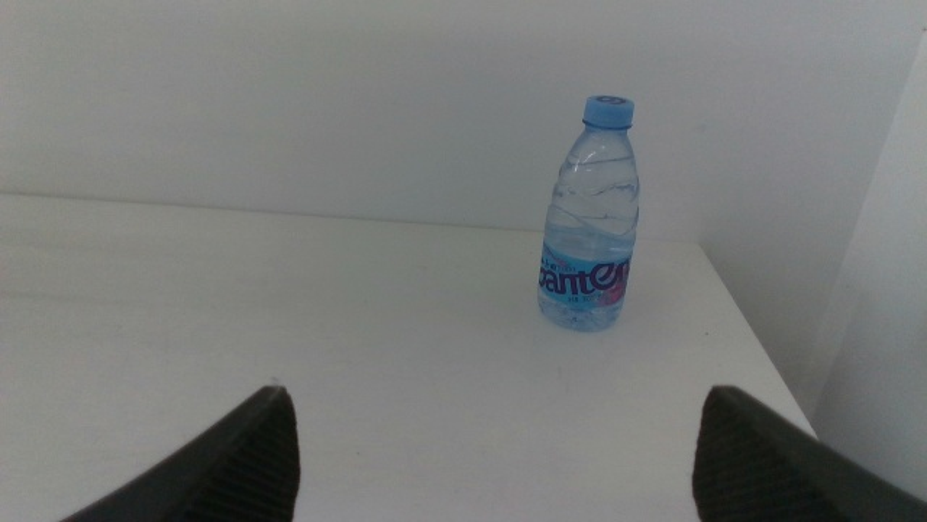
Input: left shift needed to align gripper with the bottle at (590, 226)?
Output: nope
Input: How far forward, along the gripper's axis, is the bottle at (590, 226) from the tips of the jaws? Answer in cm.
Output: 32.8 cm
